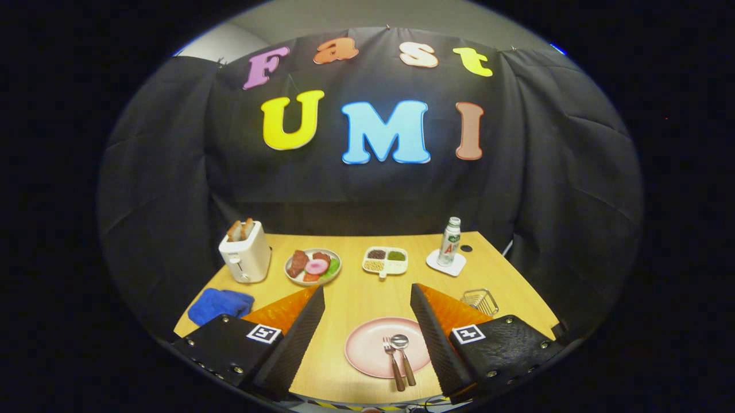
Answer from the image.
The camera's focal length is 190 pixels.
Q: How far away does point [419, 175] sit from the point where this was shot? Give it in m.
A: 0.729 meters.
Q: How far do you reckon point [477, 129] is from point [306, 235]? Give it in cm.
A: 94.3 centimeters.
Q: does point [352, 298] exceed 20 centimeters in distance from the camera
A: Yep.
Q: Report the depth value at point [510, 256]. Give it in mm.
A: 829 millimeters.
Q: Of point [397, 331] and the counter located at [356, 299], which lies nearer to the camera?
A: Point [397, 331].
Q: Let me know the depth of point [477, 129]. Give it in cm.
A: 64.3 centimeters.
